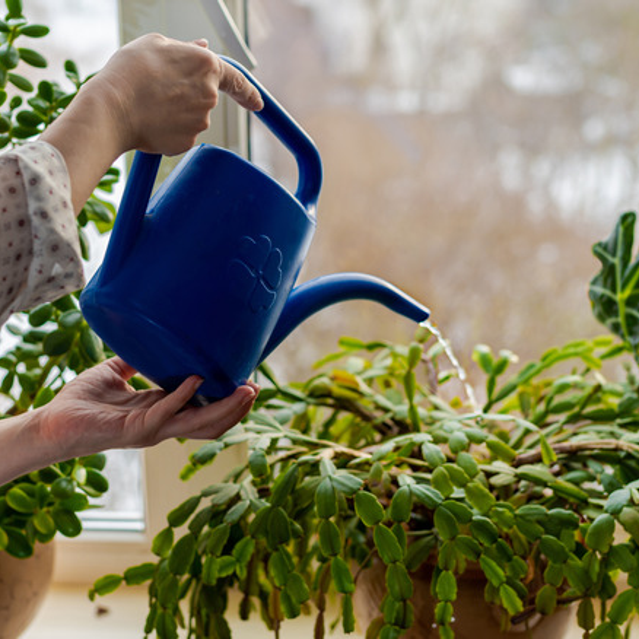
3D dist the watering can handle at [152, 164] to the blue watering can at [218, 266] (cm): 9
distance from camera to pixel [140, 120] (cm): 91
pixel [111, 132] ↔ the watering can spout at [340, 293] distance (cm): 26
camera-to-watering can handle at [152, 164] distance (cm): 93
Euclidean distance pixel [115, 94] to pixel [162, 321] (cm): 17
